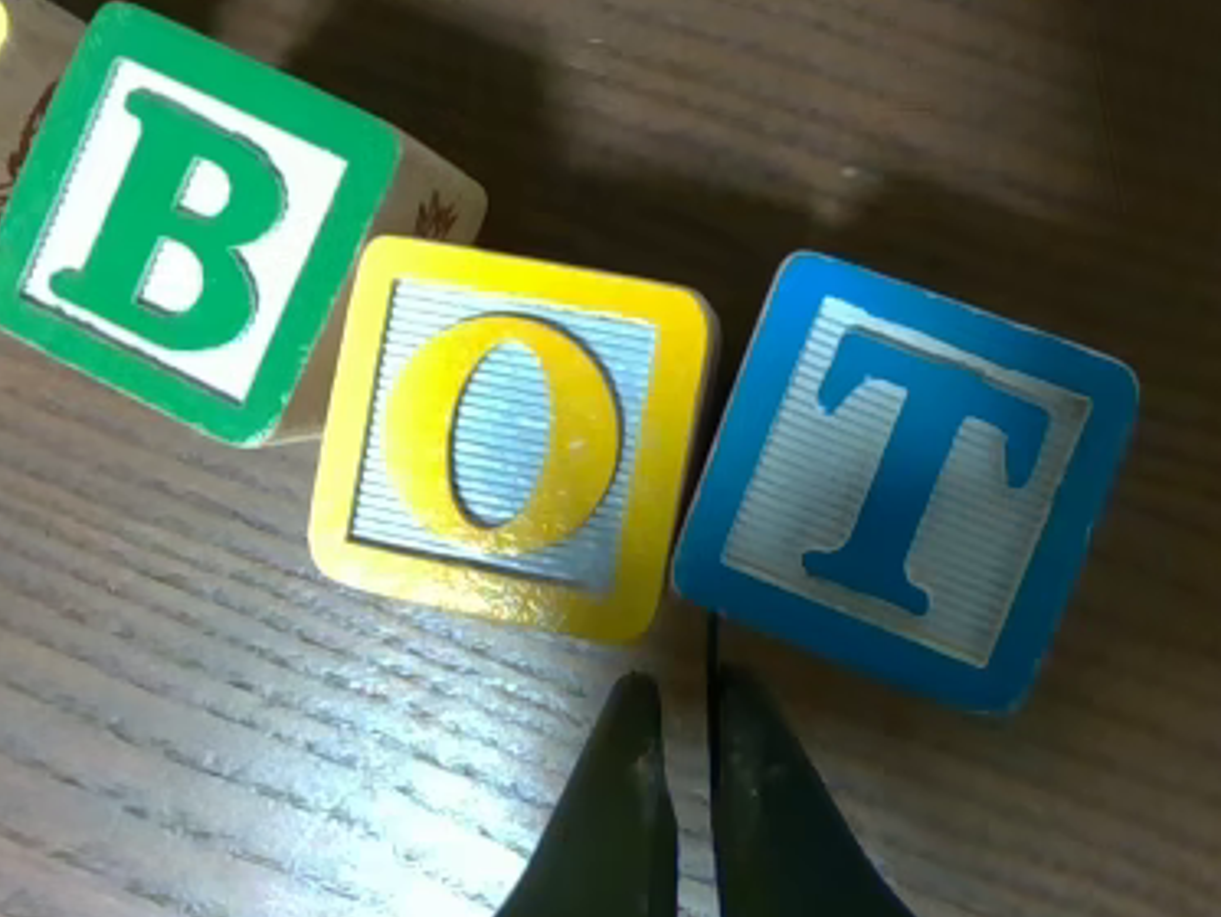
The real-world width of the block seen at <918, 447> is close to 3.0 centimeters.
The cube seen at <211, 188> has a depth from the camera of 9.0 centimeters.
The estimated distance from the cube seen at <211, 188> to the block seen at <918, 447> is 6.3 centimeters.
